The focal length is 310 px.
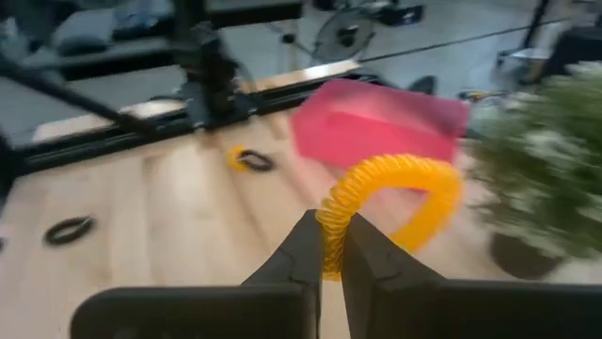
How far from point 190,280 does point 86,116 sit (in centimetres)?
49.5

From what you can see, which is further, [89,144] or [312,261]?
[89,144]

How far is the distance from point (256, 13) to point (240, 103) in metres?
0.370

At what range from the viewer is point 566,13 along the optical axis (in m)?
2.999

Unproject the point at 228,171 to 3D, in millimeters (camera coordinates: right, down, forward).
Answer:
(-113, 0, 496)

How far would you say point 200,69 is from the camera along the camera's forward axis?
1.717 feet

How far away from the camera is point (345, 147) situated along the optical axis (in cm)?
45.8

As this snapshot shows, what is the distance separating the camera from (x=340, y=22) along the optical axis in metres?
2.661

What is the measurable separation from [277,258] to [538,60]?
3.042 metres

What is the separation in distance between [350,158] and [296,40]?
94.9cm

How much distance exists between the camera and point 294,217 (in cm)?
41.4

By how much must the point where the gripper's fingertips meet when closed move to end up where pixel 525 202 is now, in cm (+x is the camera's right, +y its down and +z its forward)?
(16.9, 0.6, 12.9)

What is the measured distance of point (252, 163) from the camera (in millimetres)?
494

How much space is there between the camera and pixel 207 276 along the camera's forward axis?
1.151 feet

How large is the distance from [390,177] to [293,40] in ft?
4.208

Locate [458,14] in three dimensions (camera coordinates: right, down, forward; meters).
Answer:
(2.242, -2.194, 4.221)

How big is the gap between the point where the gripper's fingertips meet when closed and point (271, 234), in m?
0.295

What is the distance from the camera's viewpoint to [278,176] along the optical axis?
48.1cm

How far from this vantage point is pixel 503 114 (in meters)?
0.284

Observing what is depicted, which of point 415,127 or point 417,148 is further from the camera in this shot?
point 415,127

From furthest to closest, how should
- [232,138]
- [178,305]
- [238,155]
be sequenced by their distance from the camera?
[232,138] > [238,155] > [178,305]

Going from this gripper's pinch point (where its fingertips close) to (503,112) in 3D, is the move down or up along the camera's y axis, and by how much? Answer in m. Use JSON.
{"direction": "up", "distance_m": 0.075}

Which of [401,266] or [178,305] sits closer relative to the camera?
[178,305]

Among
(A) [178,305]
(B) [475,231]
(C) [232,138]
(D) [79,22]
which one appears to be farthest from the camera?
(D) [79,22]

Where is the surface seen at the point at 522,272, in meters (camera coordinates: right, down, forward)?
(0.244, 0.109, 0.328)

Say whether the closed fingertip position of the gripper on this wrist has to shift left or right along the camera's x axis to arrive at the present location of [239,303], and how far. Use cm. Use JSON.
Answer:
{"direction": "left", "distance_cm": 1.7}

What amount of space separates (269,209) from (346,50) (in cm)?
260.1
